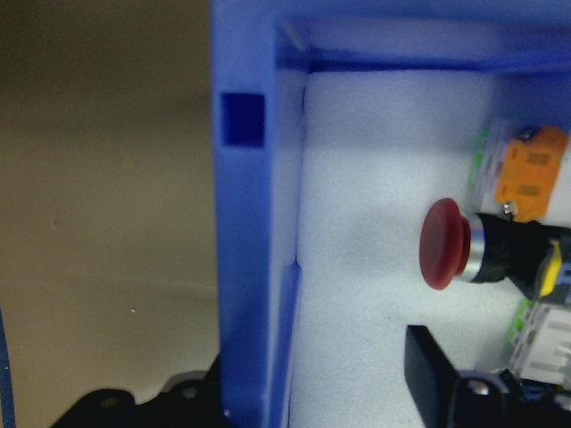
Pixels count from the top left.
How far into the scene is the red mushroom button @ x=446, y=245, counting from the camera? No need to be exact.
16 cm

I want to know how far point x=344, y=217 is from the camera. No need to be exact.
19 cm

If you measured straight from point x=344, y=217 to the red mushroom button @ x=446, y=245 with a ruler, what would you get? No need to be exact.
5 cm

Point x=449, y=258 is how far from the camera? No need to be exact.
16 cm

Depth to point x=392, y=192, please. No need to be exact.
19 cm

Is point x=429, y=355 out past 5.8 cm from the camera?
yes

